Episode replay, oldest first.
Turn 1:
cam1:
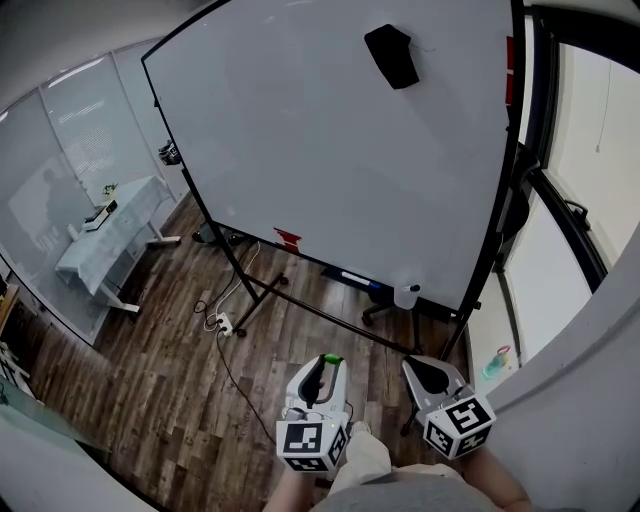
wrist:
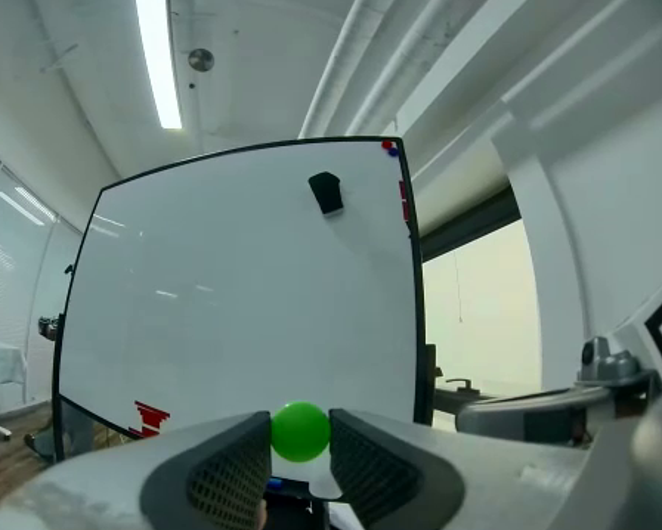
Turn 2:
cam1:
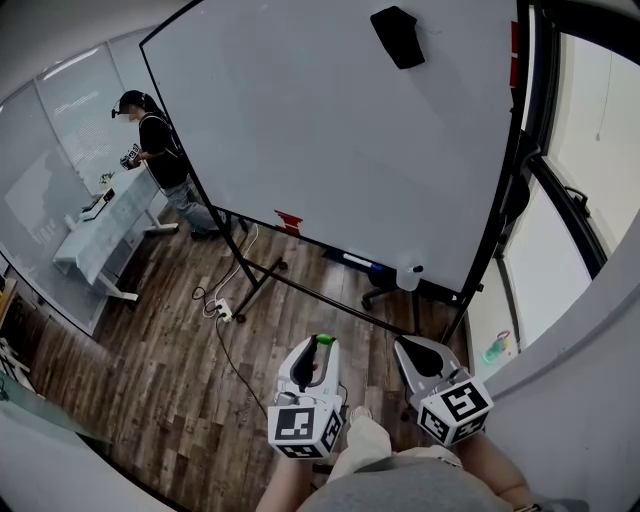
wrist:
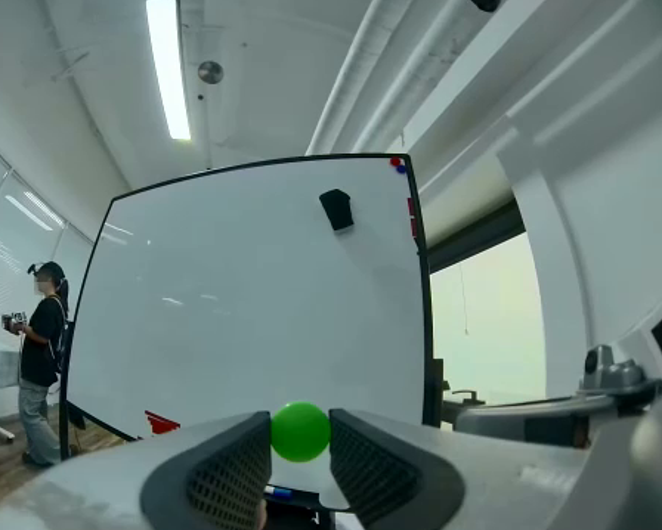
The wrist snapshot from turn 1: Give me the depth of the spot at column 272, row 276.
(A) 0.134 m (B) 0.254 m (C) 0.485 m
(C) 0.485 m
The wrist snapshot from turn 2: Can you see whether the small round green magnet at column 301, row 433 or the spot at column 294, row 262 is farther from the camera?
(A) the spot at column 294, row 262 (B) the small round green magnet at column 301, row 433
(A) the spot at column 294, row 262
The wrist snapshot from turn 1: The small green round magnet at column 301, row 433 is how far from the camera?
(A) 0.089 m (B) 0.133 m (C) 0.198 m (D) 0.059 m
(A) 0.089 m
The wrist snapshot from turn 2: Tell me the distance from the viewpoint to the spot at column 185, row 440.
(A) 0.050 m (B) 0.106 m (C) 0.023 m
(A) 0.050 m
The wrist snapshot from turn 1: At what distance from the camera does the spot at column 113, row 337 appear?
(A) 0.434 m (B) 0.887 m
(A) 0.434 m
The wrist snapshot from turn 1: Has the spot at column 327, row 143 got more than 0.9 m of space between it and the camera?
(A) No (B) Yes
(A) No
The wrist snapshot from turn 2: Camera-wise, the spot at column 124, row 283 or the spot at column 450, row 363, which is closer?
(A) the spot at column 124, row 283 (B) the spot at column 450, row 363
(A) the spot at column 124, row 283
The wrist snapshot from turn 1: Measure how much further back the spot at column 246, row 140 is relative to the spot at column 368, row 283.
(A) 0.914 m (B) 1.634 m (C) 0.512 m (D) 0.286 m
(B) 1.634 m
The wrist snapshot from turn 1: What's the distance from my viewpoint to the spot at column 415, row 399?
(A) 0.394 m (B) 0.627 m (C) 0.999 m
(A) 0.394 m
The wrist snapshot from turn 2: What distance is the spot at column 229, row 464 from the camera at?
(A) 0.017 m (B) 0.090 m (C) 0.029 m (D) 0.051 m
(D) 0.051 m
